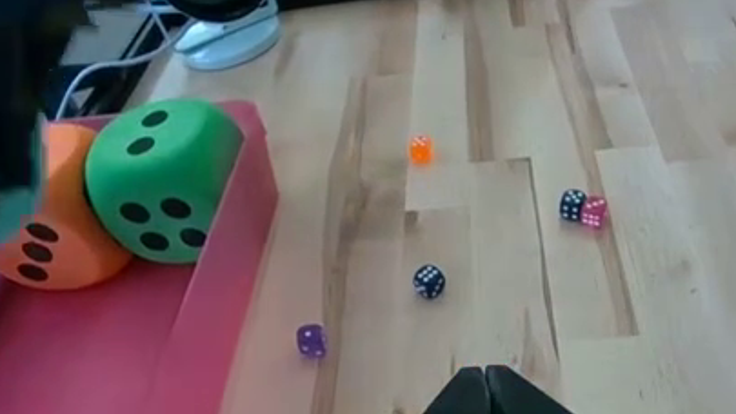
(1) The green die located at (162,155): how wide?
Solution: Around 3.3 inches, I'd say.
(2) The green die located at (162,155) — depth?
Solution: 13.3 inches, roughly.
